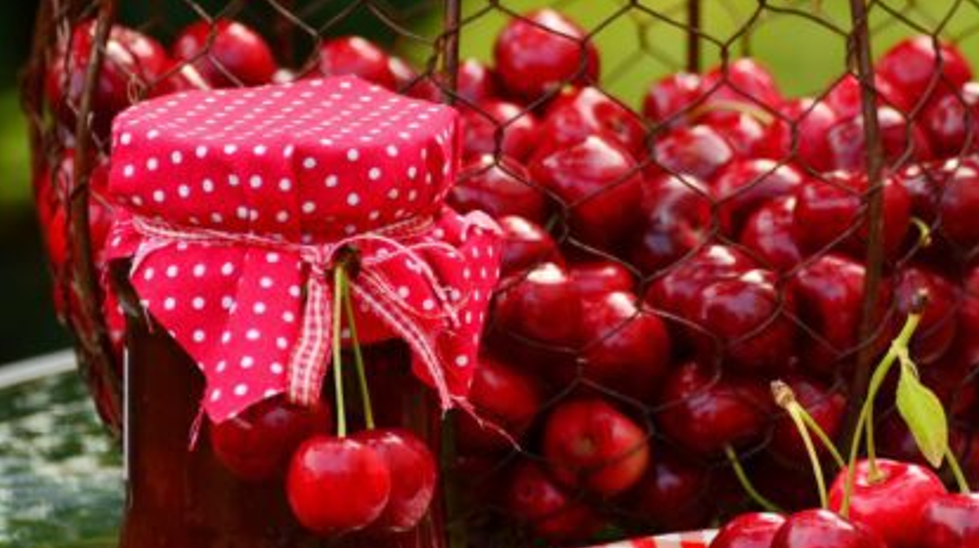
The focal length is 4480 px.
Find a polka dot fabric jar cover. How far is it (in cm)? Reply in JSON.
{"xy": [292, 225], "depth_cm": 95.2}
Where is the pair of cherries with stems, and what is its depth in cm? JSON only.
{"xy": [358, 459], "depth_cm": 95.0}
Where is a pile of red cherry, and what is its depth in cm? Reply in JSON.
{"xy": [691, 258], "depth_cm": 104.2}
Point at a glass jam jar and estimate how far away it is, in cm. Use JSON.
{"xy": [251, 537], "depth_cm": 97.9}
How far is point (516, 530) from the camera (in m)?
1.067
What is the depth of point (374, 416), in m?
0.976
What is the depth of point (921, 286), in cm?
106.1
